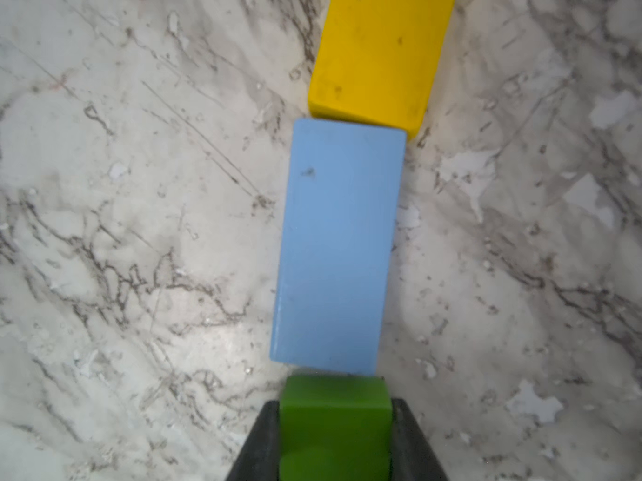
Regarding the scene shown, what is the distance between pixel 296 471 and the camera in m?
0.083

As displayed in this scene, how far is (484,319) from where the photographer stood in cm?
9.5

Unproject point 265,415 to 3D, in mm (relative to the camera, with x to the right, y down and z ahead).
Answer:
(-15, 46, 87)

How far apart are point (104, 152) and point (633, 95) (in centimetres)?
15.7

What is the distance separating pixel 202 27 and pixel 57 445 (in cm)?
13.5

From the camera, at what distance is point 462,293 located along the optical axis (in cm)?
9.5

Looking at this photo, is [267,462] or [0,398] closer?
[267,462]

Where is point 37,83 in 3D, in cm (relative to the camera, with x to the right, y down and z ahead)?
(-8.7, -4.5, 9.9)

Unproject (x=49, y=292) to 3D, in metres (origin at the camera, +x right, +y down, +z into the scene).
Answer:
(-0.088, 0.016, 0.103)

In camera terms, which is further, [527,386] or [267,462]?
[527,386]

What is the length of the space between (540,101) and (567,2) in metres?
0.026

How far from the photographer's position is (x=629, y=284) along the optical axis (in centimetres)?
9.2

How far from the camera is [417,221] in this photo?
9.4 centimetres

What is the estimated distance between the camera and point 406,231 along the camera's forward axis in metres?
0.095

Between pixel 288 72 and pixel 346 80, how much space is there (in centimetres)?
2.4

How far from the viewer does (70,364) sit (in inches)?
4.11

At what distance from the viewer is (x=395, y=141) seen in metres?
0.079

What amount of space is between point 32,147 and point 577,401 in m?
0.185

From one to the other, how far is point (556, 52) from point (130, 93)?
12.6 centimetres

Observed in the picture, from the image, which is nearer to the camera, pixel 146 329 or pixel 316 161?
pixel 316 161

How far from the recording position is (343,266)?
82mm
